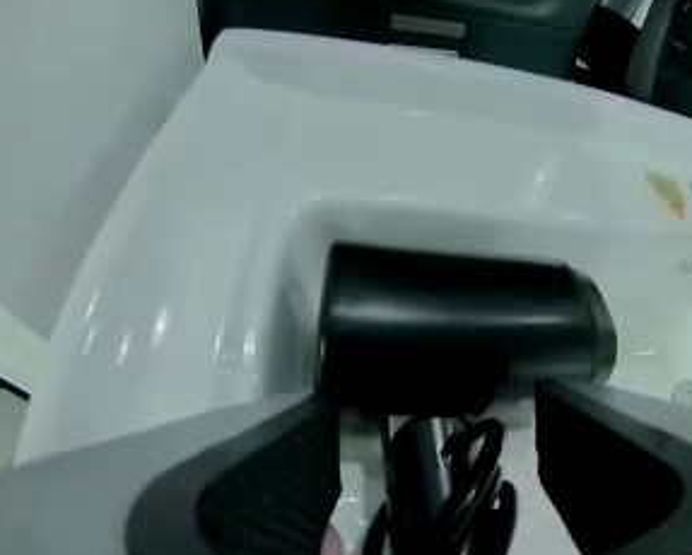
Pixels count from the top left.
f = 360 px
In the depth comparison of the spot at pixel [673, 42] and the spot at pixel [570, 172], the closer one is the spot at pixel [570, 172].
In camera coordinates, the spot at pixel [548, 85] has a depth of 20.1 centimetres.
A straight line from the spot at pixel [673, 42] to the spot at pixel [548, 85] would be 54.1 centimetres long.
The distance from the camera to the spot at pixel [317, 71] is 20.5 centimetres.
The camera sees the spot at pixel [177, 37] at a depth of 23.3 centimetres.
